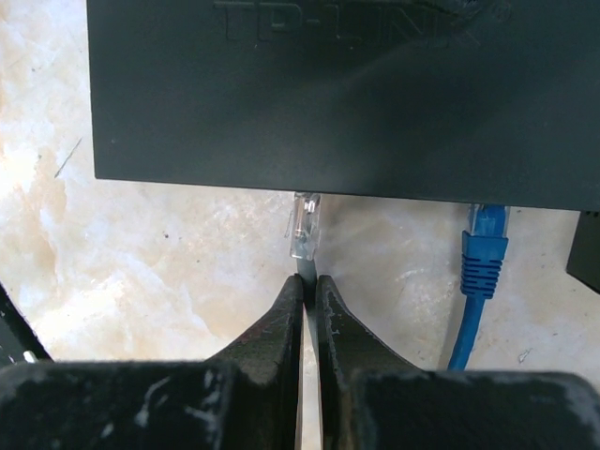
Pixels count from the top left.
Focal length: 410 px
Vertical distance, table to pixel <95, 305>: 0 centimetres.
